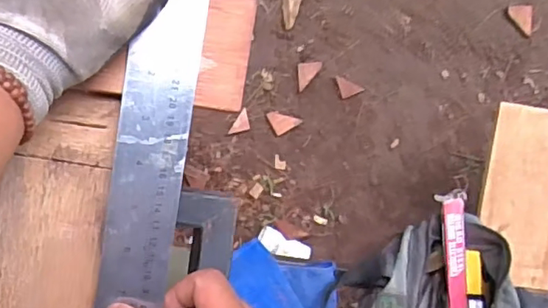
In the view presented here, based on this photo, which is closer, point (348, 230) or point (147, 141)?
point (147, 141)

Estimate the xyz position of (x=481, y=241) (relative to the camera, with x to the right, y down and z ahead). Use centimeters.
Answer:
(29.1, 12.8, 86.9)

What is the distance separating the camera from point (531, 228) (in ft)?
4.36

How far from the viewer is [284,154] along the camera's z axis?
60.38 inches

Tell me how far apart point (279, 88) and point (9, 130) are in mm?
1296

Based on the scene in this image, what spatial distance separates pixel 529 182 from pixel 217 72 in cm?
114.8

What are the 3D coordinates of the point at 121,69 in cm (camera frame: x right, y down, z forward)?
(-8.6, -4.7, 32.0)

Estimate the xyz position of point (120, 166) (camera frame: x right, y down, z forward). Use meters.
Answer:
(-0.087, 0.007, 0.318)

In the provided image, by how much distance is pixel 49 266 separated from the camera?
1.048 feet

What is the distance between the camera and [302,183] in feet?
5.06

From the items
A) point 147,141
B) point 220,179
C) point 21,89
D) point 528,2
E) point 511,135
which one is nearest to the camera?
point 21,89

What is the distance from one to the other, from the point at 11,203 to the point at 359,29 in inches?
52.77

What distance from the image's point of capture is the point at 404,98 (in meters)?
1.59

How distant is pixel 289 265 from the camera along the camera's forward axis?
88.4cm

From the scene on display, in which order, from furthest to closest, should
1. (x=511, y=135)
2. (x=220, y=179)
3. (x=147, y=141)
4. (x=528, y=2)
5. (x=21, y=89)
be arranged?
1. (x=528, y=2)
2. (x=220, y=179)
3. (x=511, y=135)
4. (x=147, y=141)
5. (x=21, y=89)

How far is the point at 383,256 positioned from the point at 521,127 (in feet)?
2.10

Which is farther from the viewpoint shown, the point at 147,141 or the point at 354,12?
the point at 354,12

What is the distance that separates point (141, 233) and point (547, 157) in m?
1.20

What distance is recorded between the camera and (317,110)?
1546 millimetres

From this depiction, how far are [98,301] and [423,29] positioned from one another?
1408 mm

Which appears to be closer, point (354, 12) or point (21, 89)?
point (21, 89)

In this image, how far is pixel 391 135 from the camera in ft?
5.19

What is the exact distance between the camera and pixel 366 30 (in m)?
1.57
